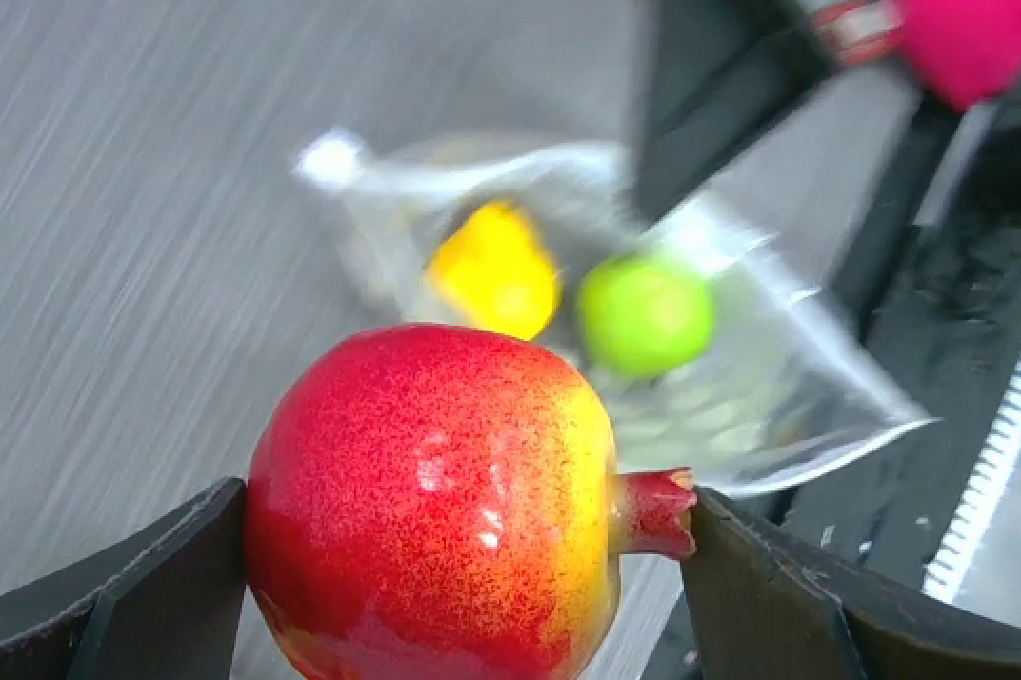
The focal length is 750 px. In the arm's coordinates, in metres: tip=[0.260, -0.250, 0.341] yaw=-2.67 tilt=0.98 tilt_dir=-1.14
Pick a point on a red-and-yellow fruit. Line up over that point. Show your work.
Red-and-yellow fruit: at (440, 520)
Going straight down, the gripper lands at: (470, 497)
Offset right in the picture: about -0.006 m
Offset up in the picture: about -0.003 m
Picture right, in the arm's axes = (cos(yaw), sin(yaw)) = (cos(-2.67), sin(-2.67)) = (-0.891, -0.454)
Picture up, in the arm's axes = (-sin(yaw), cos(yaw)) = (0.454, -0.891)
Move = offset right * picture right + offset up * picture up = -0.006 * (-0.891, -0.454) + (-0.003) * (0.454, -0.891) = (0.004, 0.005) m
Target = tip + move = (0.260, -0.250) + (0.004, 0.005) = (0.264, -0.245) m
Distance to move = sqrt(0.004^2 + 0.005^2) = 0.006 m
Lined up before the move (within 0.02 m)? 0.006 < 0.02, so yes
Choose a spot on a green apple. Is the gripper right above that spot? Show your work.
Green apple: at (644, 307)
Going straight down, the gripper lands at: (470, 497)
Offset right in the picture: about 0.107 m
Offset up in the picture: about 0.096 m
Picture right, in the arm's axes = (cos(yaw), sin(yaw)) = (cos(-2.67), sin(-2.67)) = (-0.891, -0.454)
Picture up, in the arm's axes = (-sin(yaw), cos(yaw)) = (0.454, -0.891)
Move = offset right * picture right + offset up * picture up = 0.107 * (-0.891, -0.454) + 0.096 * (0.454, -0.891) = (-0.052, -0.134) m
Target = tip + move = (0.260, -0.250) + (-0.052, -0.134) = (0.208, -0.384) m
Distance to move = sqrt((-0.052)^2 + (-0.134)^2) = 0.144 m
Lined up (within 0.02 m)? 0.144 >= 0.02, so no
